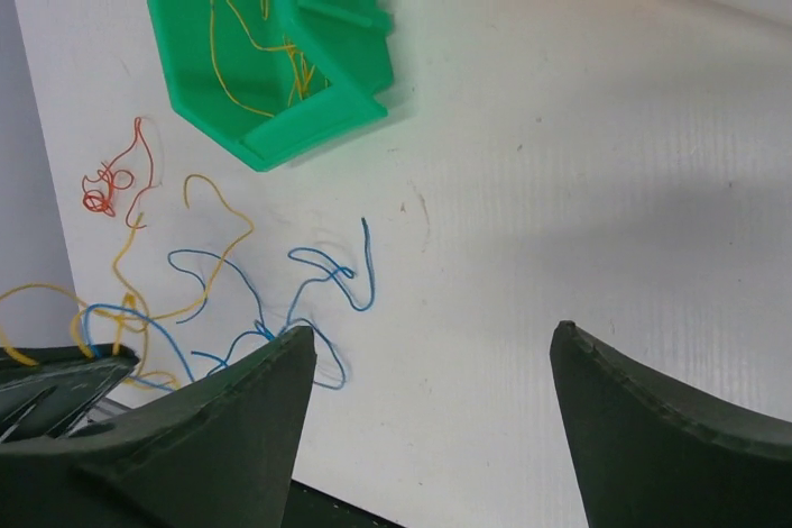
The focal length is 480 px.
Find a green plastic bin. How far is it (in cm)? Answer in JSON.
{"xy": [335, 30], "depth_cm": 24.5}
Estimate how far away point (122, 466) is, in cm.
5.8
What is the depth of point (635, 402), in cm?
8.6
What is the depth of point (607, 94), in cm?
22.2
